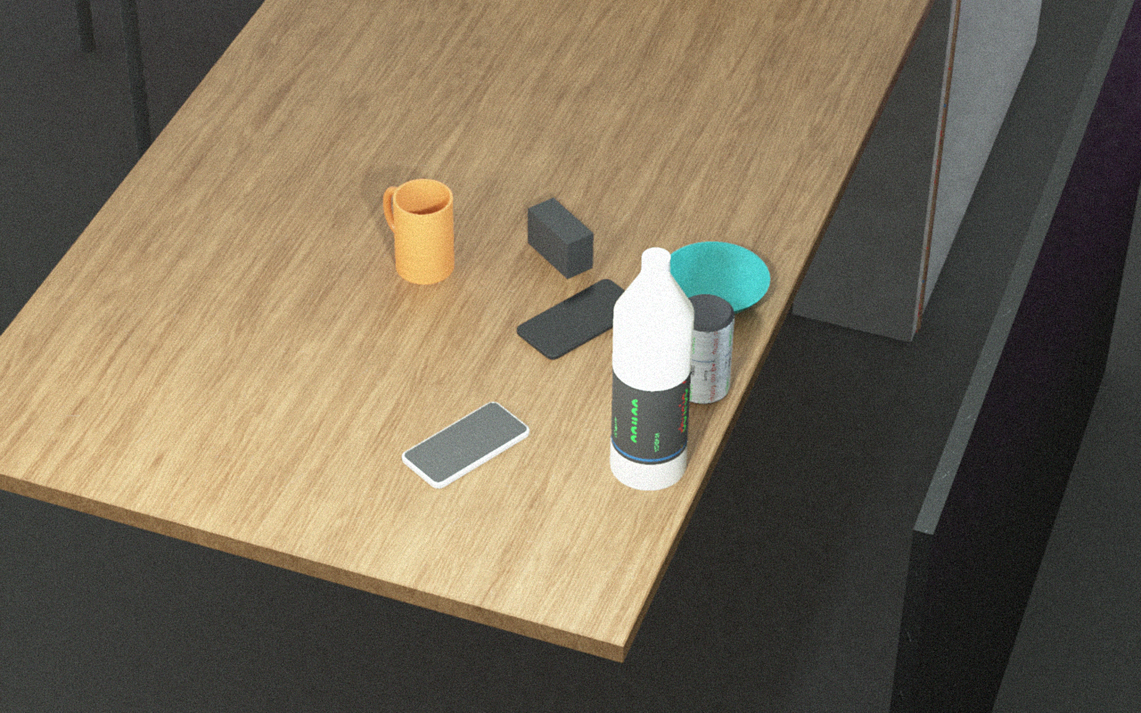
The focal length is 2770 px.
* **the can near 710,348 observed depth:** 3.22 m.
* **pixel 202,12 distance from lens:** 5.20 m.
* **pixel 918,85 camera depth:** 4.19 m.
